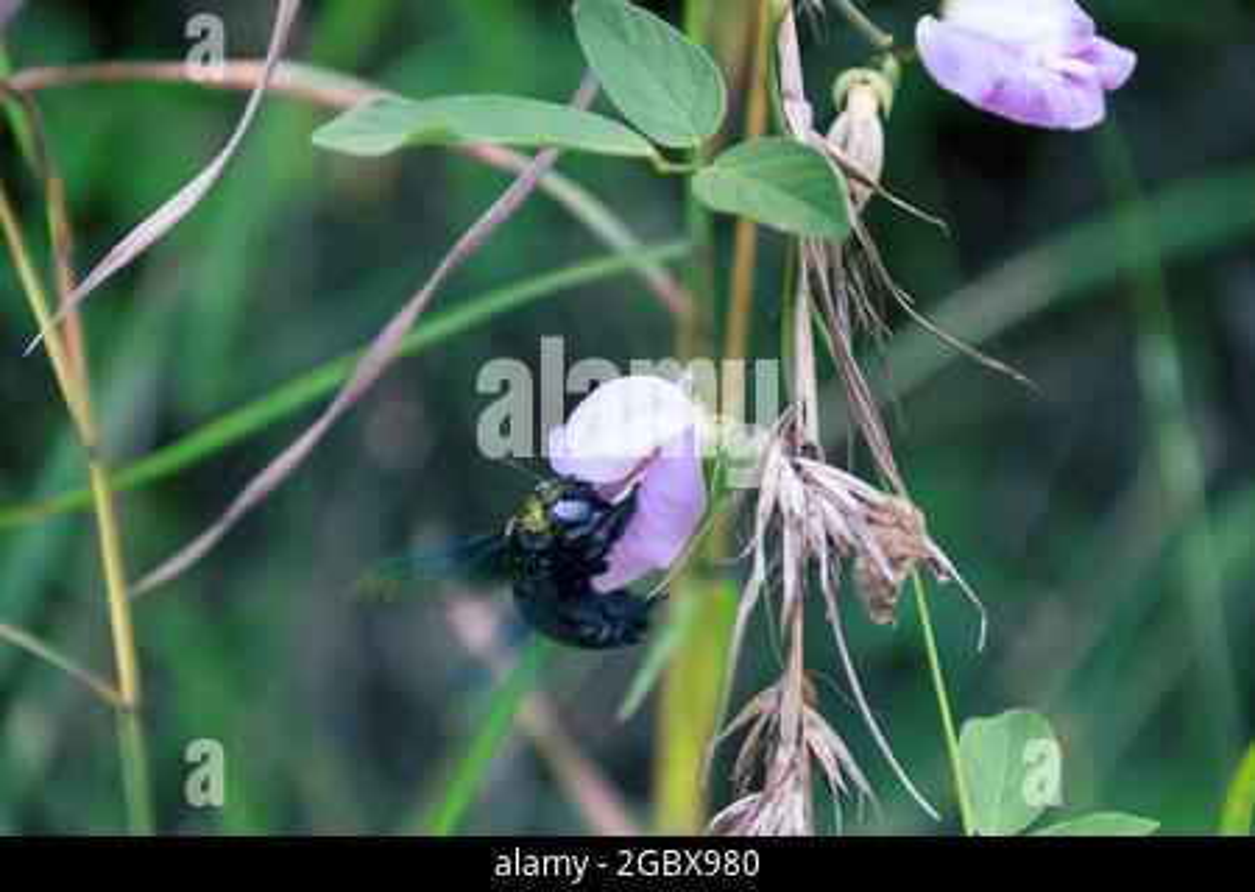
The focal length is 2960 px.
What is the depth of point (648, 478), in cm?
36.5
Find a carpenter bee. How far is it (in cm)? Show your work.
Location: (550, 564)
Edge pixels: (380, 564), (656, 600)
Size in pixels = sqrt((656 - 380)^2 + (600 - 564)^2) = 278 px
Real size: about 4.0 cm
Distance from the camera = focal length * real size / size in pixels = 2960 * 4.0 / 278 = 42.6 cm
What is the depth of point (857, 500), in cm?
33.3
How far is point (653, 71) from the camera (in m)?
0.35
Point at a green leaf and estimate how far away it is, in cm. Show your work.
Location: (475, 126)
Edge pixels: (322, 126), (653, 149)
Size in pixels = sqrt((653 - 322)^2 + (149 - 126)^2) = 332 px
Real size: about 3.8 cm
Distance from the camera = focal length * real size / size in pixels = 2960 * 3.8 / 332 = 33.9 cm
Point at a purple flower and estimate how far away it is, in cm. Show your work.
Location: (640, 461)
Edge pixels: (626, 377), (656, 567)
Size in pixels = sqrt((656 - 626)^2 + (567 - 377)^2) = 192 px
Real size: about 2.3 cm
Distance from the camera = focal length * real size / size in pixels = 2960 * 2.3 / 192 = 35.5 cm
